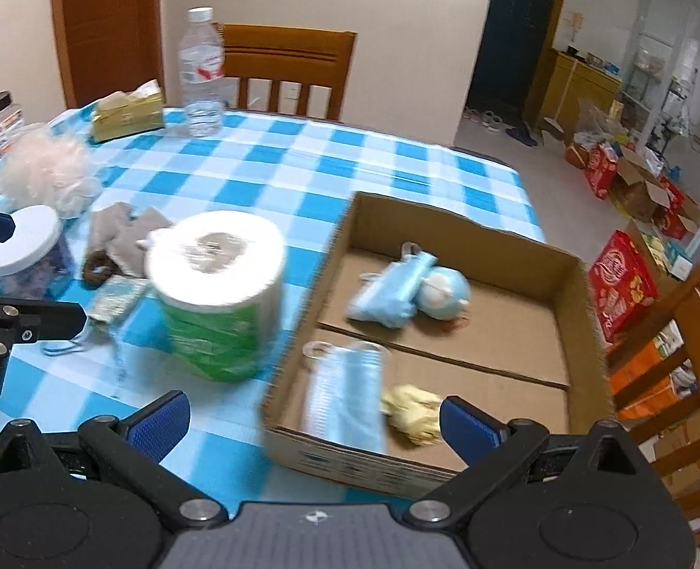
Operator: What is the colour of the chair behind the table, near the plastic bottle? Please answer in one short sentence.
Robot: The chair is brown.
Operator: How far does the camera sit from the box @ (585, 315), in m? Just the number.
Robot: 0.33
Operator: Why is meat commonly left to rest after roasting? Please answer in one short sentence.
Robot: Resting allows the meat to retain more of its juices when it is carved.
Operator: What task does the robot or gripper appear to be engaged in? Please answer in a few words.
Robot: Sorting small items into a box.
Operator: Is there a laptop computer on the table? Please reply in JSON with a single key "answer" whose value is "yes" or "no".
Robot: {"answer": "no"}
Operator: Can you measure the box @ (585, 315) to the spot at (539, 57), in m? Just the number.
Robot: 4.01
